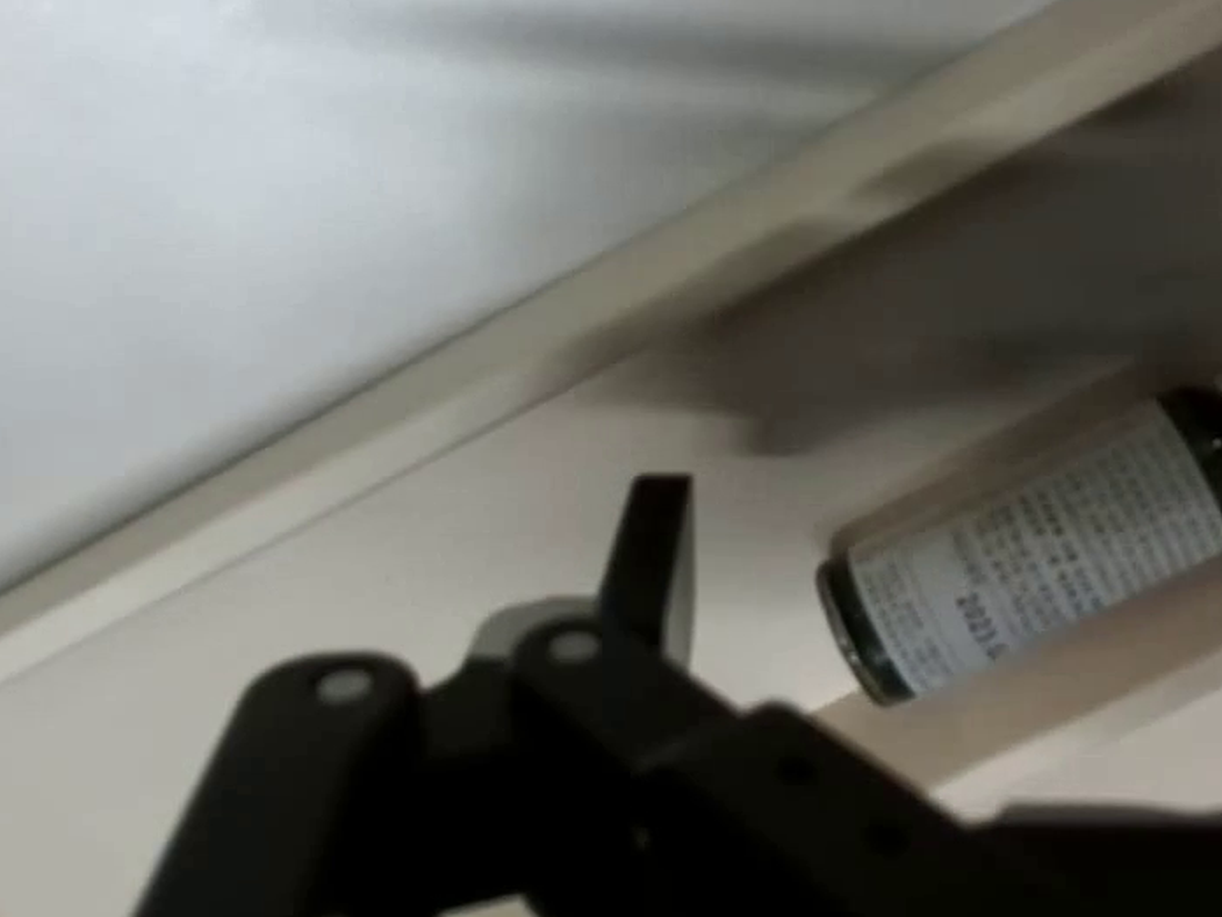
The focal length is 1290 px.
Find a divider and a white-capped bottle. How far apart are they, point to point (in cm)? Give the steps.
Divider: pixel (1133, 661), depth ≈ 19.4 cm
White-capped bottle: pixel (1036, 552), depth ≈ 18.1 cm
Offset across the image ≈ 2.5 cm
Depth offset = 19.4 - 18.1 = 1.3 cm
Straight-line distance = sqrt(offset across the image^2 + depth offset^2) = sqrt(2.5^2 + 1.3^2) = 2.8 cm
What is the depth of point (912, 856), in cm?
8.3
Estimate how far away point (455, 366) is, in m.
0.17
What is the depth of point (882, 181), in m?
0.15
